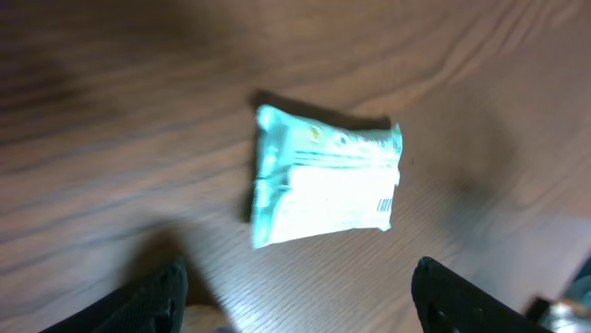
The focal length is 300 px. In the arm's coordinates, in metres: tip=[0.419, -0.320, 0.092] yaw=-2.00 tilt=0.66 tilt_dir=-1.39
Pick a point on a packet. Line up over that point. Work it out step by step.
Packet: pixel (327, 178)
Spot straight below the gripper: (207, 210)
Offset right in the picture: about 0.073 m
Offset up in the picture: about 0.017 m
Picture right, in the arm's axes = (cos(yaw), sin(yaw)) = (cos(-2.00), sin(-2.00)) = (-0.416, -0.909)
Picture up, in the arm's axes = (-sin(yaw), cos(yaw)) = (0.909, -0.416)
Move = offset right * picture right + offset up * picture up = 0.073 * (-0.416, -0.909) + 0.017 * (0.909, -0.416) = (-0.015, -0.073) m
Goal = tip + move = (0.419, -0.320) + (-0.015, -0.073) = (0.404, -0.393) m
Distance to move = sqrt((-0.015)^2 + (-0.073)^2) = 0.075 m
Lined up already (within 0.02 m)? 0.075 >= 0.02, so no
